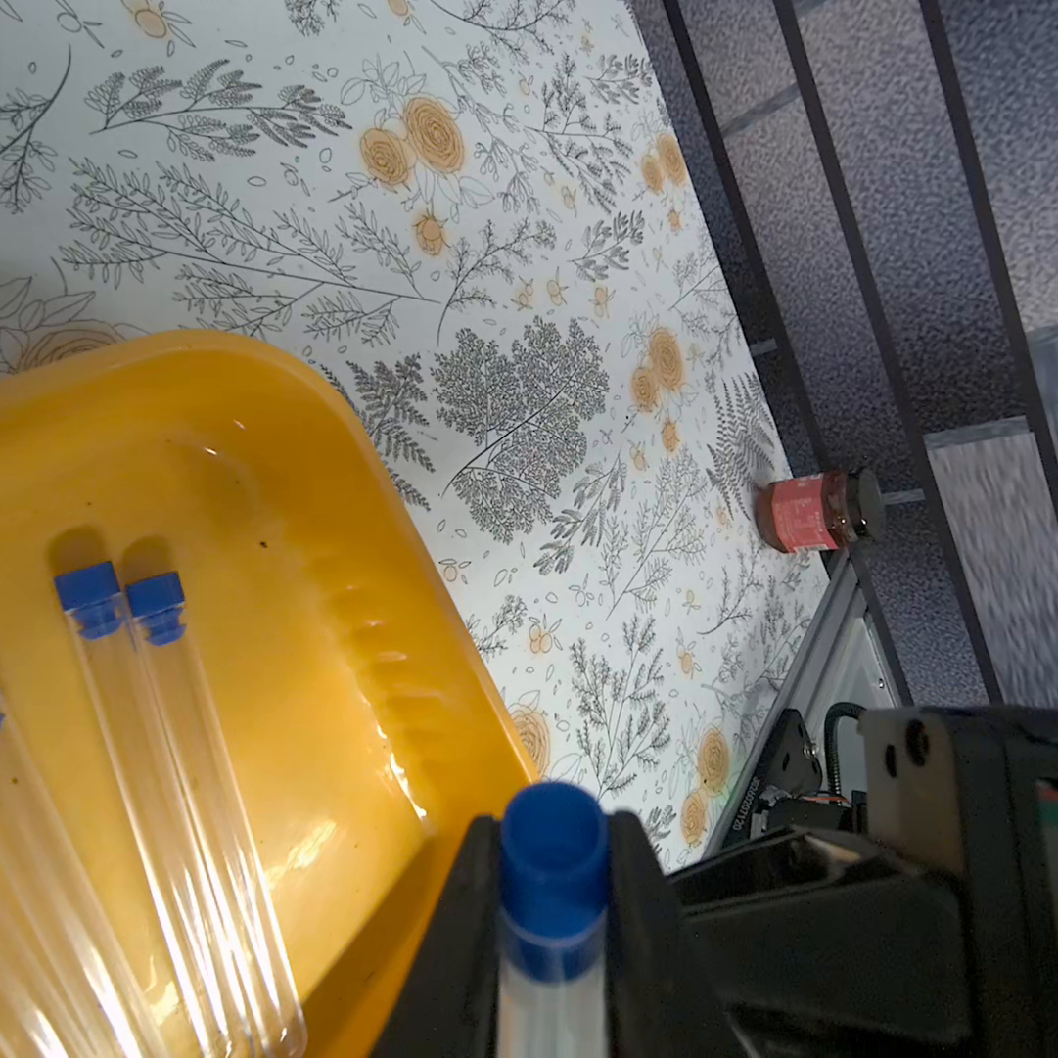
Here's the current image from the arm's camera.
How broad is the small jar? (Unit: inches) 2.1
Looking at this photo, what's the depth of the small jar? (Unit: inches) 19.7
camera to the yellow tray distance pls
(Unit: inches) 9.1
